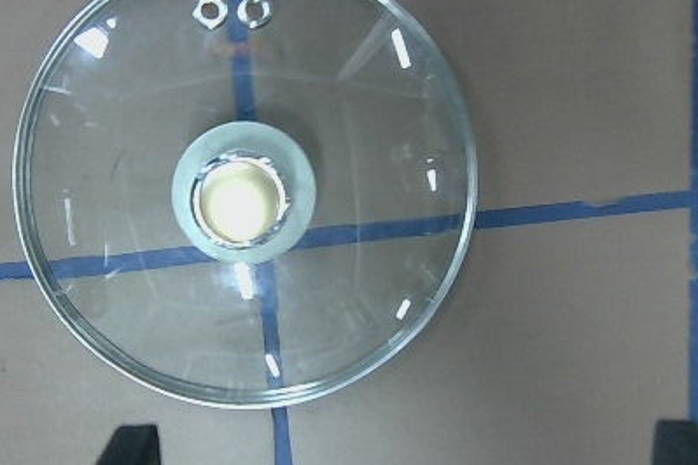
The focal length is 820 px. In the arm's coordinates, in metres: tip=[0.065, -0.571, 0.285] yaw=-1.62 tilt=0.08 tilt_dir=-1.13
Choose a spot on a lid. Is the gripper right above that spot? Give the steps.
Lid: pixel (245, 156)
Going straight down, the gripper lands at: (341, 228)
Error right in the image: about -0.045 m
Error up in the image: about 0.042 m
Image right, in the arm's axes = (cos(yaw), sin(yaw)) = (cos(-1.62), sin(-1.62)) = (-0.049, -0.999)
Image up, in the arm's axes = (-sin(yaw), cos(yaw)) = (0.999, -0.049)
Move = error right * image right + error up * image up = -0.045 * (-0.049, -0.999) + 0.042 * (0.999, -0.049) = (0.044, 0.043) m
Target = tip + move = (0.065, -0.571) + (0.044, 0.043) = (0.109, -0.528) m
Length of the move = sqrt(0.044^2 + 0.043^2) = 0.062 m
Lined up (within 0.02 m)? 0.062 >= 0.02, so no
